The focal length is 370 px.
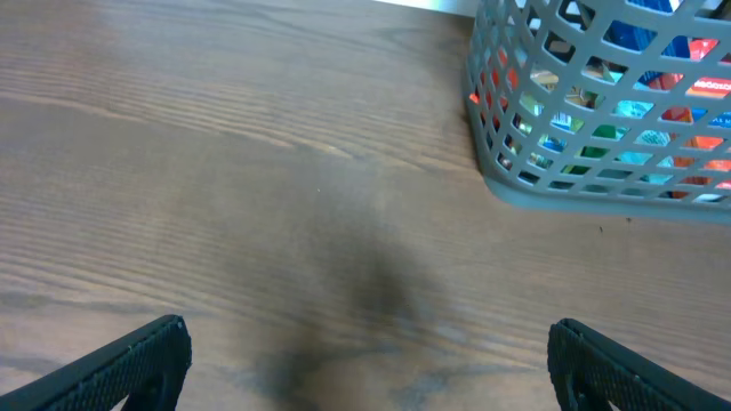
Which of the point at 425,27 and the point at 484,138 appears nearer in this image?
the point at 484,138

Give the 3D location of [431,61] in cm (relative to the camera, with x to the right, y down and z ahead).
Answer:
(8.6, -19.7, 50.5)

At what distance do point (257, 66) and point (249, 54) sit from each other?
0.028 meters

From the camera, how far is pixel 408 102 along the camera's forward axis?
0.446 metres

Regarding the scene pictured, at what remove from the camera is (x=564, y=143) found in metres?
0.305

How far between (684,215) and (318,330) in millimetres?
392

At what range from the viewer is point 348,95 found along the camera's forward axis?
0.443 m

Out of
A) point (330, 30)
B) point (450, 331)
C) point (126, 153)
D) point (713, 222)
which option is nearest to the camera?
point (450, 331)

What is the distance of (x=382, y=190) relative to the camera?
363mm

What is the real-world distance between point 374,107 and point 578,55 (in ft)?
0.762

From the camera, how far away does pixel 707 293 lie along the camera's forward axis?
1.094 ft

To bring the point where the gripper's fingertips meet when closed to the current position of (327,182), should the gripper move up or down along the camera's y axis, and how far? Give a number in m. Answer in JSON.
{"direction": "up", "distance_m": 0.056}

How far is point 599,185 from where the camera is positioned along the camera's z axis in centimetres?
34.6

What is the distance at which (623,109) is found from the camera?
0.906 ft

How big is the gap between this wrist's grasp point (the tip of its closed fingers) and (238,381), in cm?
19.9

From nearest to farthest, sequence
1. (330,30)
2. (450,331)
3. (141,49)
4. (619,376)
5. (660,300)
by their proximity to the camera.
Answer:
(619,376) → (450,331) → (660,300) → (141,49) → (330,30)

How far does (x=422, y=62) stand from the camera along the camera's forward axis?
500mm

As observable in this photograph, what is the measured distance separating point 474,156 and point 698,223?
0.241 metres

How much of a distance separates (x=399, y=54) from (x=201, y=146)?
0.290 meters

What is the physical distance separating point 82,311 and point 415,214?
274 millimetres

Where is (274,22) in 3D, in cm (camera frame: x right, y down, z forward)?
(-13.2, -25.9, 52.1)

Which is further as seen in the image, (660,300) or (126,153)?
(126,153)

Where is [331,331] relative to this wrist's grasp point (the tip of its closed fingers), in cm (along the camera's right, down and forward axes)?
(-2.6, 6.1, 18.3)

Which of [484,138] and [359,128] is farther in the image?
[359,128]

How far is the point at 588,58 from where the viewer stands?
0.806ft

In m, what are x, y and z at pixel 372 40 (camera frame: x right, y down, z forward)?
(0.007, -0.231, 0.518)

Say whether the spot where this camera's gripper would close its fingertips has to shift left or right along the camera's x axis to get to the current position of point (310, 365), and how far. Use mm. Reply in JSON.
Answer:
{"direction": "left", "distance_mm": 40}
